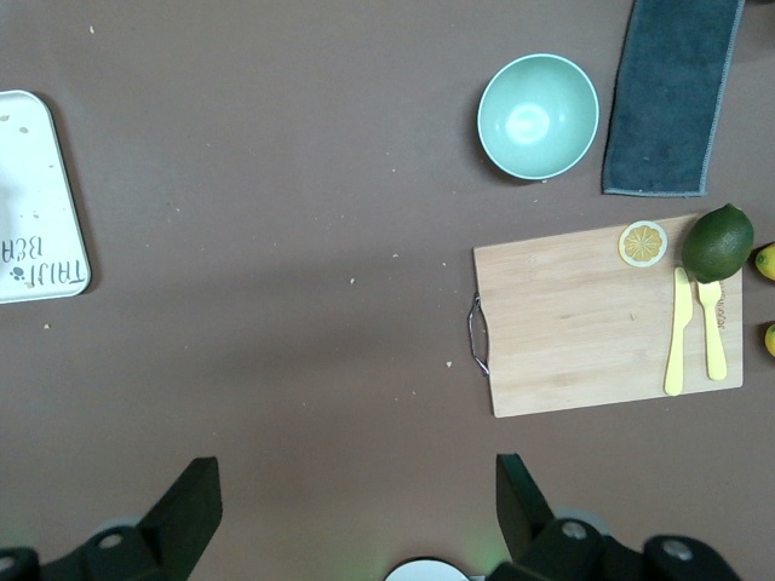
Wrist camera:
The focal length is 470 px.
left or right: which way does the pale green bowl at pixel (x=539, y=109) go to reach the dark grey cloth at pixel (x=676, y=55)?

right

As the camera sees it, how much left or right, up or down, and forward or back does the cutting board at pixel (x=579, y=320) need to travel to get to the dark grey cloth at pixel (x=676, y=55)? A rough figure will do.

89 mm right, then 314 mm up, then 64 mm back

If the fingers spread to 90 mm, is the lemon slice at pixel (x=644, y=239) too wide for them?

no

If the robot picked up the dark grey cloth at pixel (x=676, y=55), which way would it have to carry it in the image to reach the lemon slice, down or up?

down

